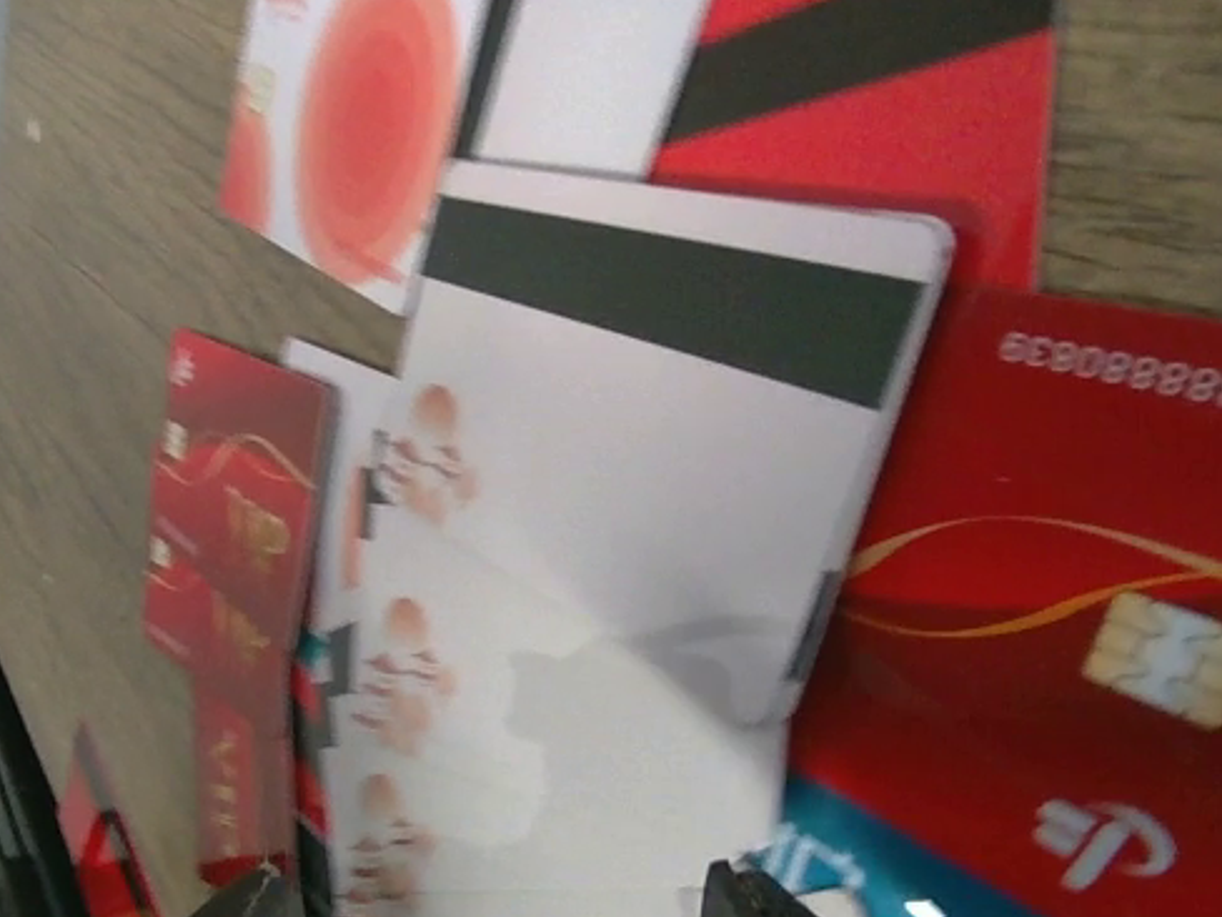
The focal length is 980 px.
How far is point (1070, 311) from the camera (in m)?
0.087
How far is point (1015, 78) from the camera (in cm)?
9.0
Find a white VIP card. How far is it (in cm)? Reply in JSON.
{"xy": [654, 379], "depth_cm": 12.1}
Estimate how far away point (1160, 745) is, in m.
0.083
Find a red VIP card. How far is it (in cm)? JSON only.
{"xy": [1050, 692], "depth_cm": 9.0}
